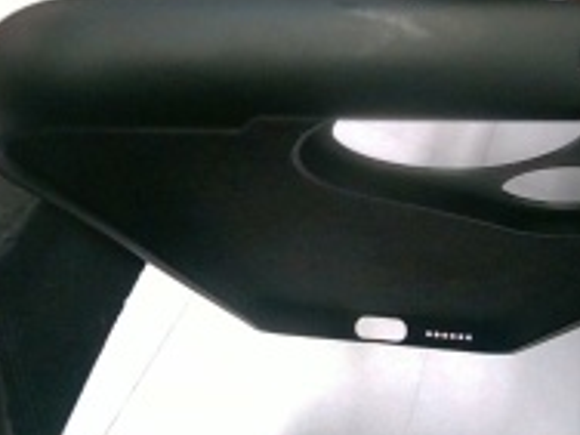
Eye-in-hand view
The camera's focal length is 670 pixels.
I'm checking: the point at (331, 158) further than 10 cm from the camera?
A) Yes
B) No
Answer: B
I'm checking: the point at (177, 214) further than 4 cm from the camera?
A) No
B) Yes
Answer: B
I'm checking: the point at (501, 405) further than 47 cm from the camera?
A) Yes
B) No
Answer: B
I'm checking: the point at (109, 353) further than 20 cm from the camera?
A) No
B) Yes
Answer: B
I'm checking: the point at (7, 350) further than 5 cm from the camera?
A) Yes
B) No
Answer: A
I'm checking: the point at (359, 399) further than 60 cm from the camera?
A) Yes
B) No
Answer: B
